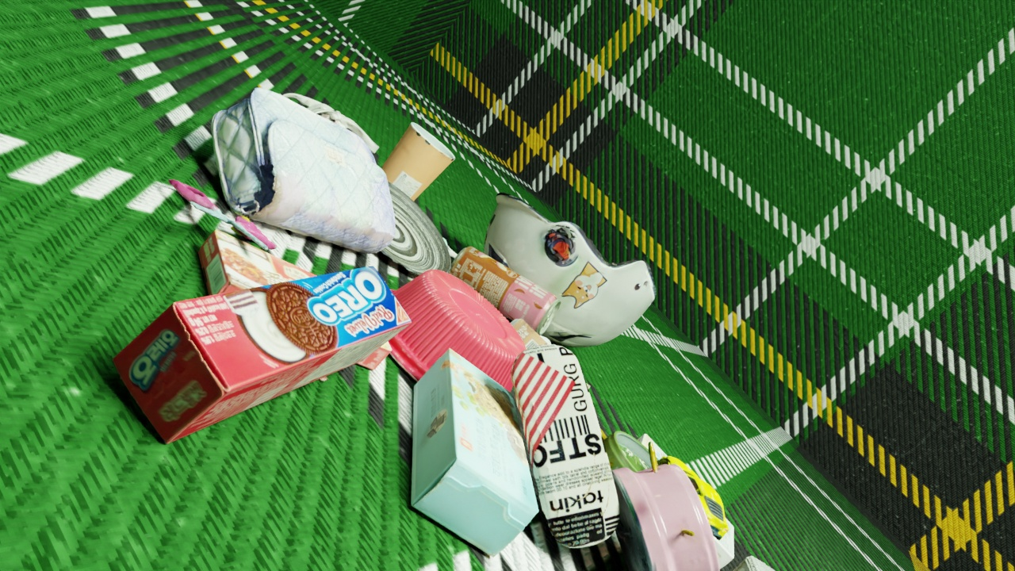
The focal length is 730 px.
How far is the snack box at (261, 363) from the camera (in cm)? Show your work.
Endpoints: (128, 391), (386, 282)
Real span ≈ 17.6 cm
Span in the image = √((386 − 128)² + (391 − 282)²) = 280 px
Depth = focal length × real span / span in the image = 730 × 17.6 / 280 = 45.9 cm
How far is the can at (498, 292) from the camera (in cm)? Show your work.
Endpoints: (454, 260), (551, 318)
Real span ≈ 15.0 cm
Span in the image = √((551 − 454)² + (318 − 260)²) = 113 px
Depth = focal length × real span / span in the image = 730 × 15.0 / 113 = 96.9 cm
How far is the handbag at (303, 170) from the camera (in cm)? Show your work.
Endpoints: (213, 140), (390, 195)
Real span ≈ 18.9 cm
Span in the image = √((390 − 213)² + (195 − 140)²) = 185 px
Depth = focal length × real span / span in the image = 730 × 18.9 / 185 = 74.6 cm
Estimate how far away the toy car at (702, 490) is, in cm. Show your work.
Endpoints: (666, 455), (727, 533)
Real span ≈ 9.7 cm
Span in the image = √((727 − 666)² + (533 − 455)²) = 99 px
Depth = focal length × real span / span in the image = 730 × 9.7 / 99 = 71.5 cm
